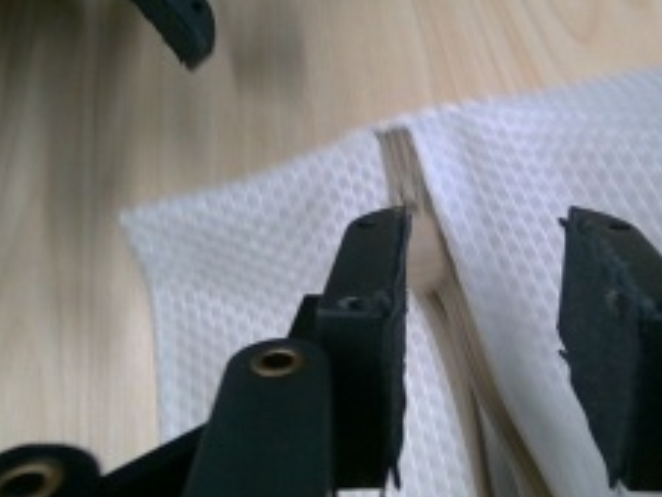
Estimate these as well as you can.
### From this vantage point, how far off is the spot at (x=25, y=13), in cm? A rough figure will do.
about 23 cm

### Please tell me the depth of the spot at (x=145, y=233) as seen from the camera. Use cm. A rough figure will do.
about 18 cm

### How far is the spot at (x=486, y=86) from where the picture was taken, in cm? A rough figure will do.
about 18 cm

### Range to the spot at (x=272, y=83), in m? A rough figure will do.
about 0.20 m

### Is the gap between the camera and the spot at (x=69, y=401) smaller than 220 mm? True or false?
true

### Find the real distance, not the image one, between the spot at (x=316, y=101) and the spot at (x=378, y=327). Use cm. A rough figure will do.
about 13 cm

